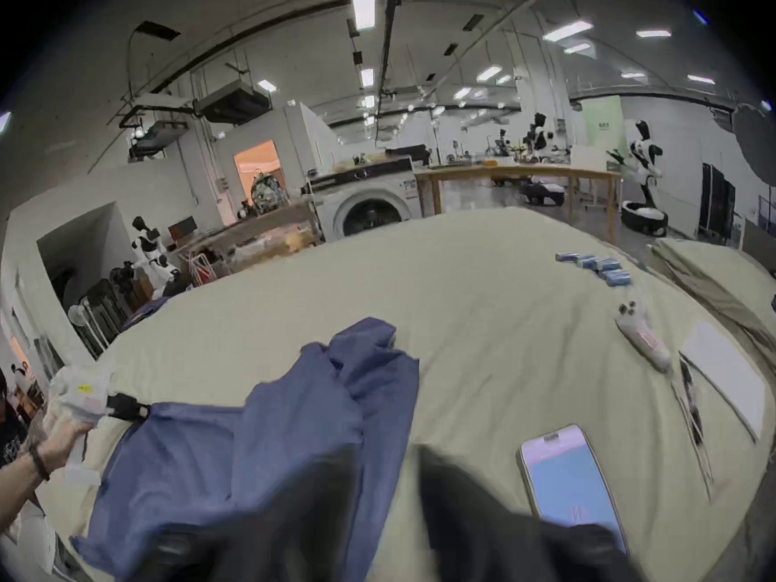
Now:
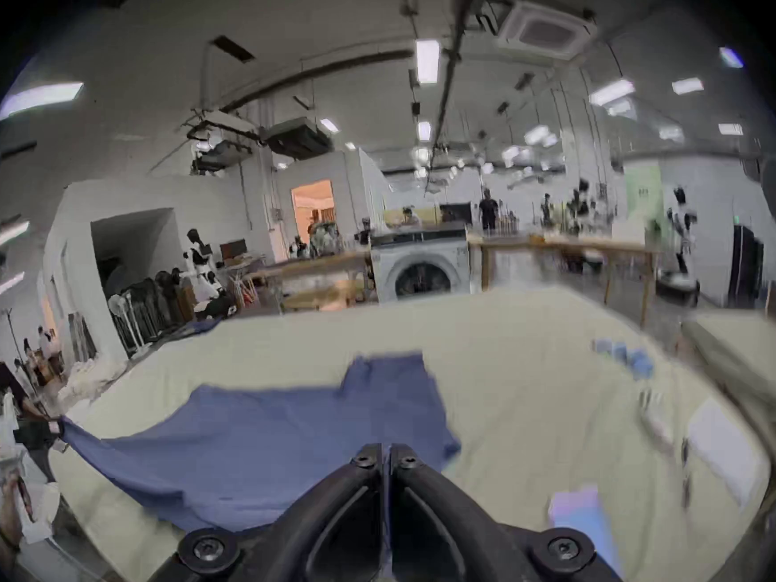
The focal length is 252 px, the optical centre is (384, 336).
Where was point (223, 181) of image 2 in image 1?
[163, 162]
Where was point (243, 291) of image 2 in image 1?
[198, 268]
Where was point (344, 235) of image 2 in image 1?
[290, 189]
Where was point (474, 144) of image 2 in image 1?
[423, 87]
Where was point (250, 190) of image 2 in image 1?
[191, 165]
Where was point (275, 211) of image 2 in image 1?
[220, 181]
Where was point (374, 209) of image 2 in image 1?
[323, 163]
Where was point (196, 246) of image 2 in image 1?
[143, 233]
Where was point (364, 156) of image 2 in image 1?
[307, 111]
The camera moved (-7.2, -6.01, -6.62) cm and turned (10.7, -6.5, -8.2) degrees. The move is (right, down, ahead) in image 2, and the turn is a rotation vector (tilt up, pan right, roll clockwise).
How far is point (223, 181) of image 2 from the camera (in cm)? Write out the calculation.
In image 1: (163, 162)
Lens distortion: too large to triangulate
Estimated depth ~ 460.5 cm
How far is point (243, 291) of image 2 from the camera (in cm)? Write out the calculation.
In image 1: (198, 268)
Lens distortion: too large to triangulate
Estimated depth ~ 414.0 cm
